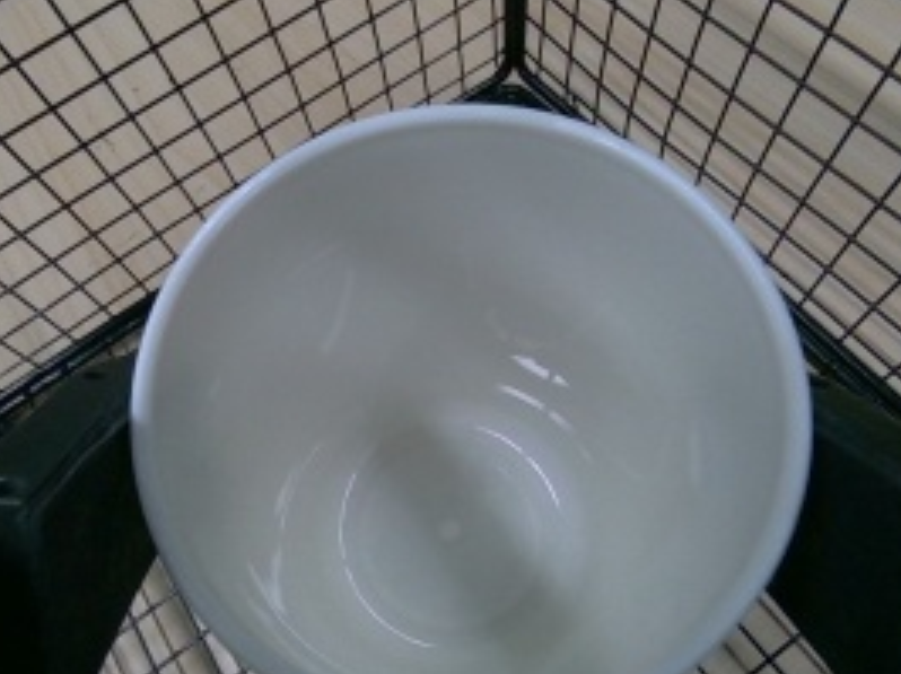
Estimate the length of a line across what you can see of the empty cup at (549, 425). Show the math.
Real size ≈ 6.4 cm
Endpoints: (133, 425), (811, 425)
Size in the image = 811 − 133 = 678 px
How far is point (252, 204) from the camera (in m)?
0.079
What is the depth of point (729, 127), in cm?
21.7
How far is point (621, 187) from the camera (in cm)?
7.6
